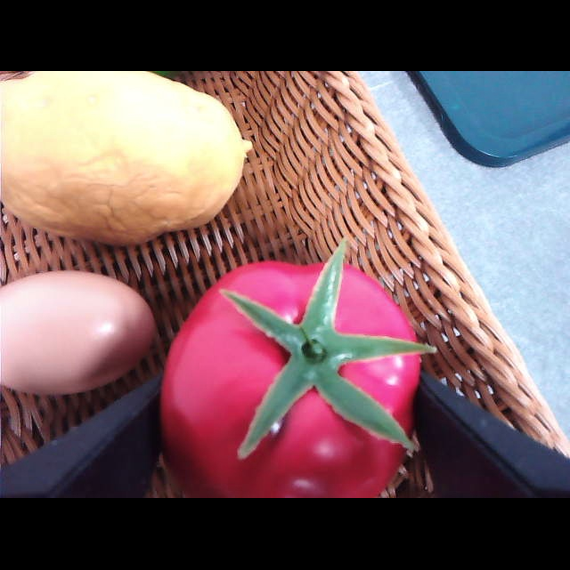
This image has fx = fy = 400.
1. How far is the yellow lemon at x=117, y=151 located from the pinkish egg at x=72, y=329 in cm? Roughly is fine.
6
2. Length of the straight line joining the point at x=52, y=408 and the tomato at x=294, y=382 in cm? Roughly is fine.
12
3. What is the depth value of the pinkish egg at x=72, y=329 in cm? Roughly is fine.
14
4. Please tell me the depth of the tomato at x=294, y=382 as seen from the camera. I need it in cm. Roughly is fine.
9
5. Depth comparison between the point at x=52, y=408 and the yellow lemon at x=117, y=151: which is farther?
point at x=52, y=408
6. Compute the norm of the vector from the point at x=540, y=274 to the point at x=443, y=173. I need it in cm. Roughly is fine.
7
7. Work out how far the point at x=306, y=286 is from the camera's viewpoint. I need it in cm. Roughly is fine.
11
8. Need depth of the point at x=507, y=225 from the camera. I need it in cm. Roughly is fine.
21
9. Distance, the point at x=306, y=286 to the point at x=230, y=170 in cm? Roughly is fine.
7
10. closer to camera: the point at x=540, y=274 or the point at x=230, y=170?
point at x=230, y=170
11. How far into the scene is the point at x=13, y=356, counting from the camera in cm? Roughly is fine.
14
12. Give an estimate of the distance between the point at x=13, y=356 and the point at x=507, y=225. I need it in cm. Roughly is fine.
22
